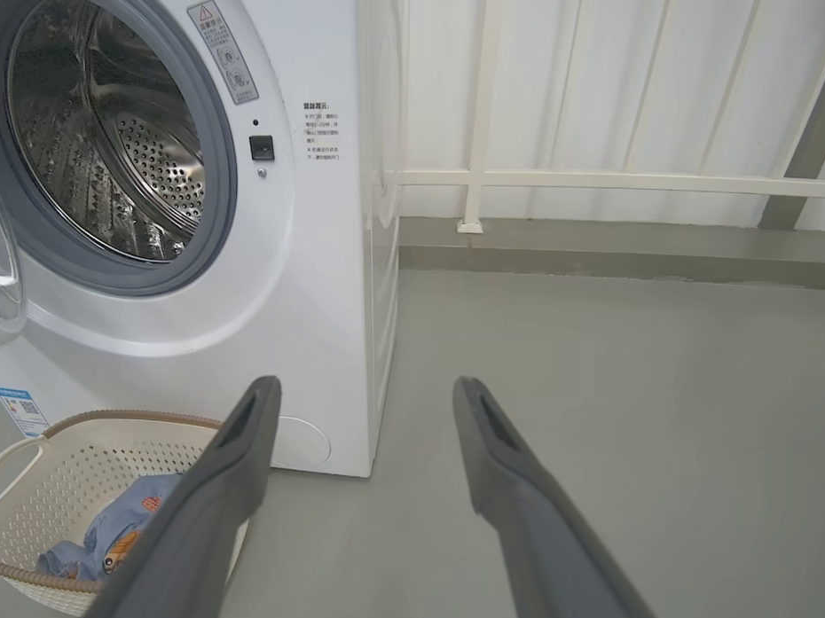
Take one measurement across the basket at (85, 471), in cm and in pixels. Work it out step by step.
Physical size ≈ 22.3 cm
Edge pixels: (6, 579), (130, 411)
Apparent size = sqrt((130 - 6)^2 + (579 - 411)^2) = 209 px
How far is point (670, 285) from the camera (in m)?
1.02
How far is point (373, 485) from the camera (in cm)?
60.6
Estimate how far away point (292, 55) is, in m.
0.34
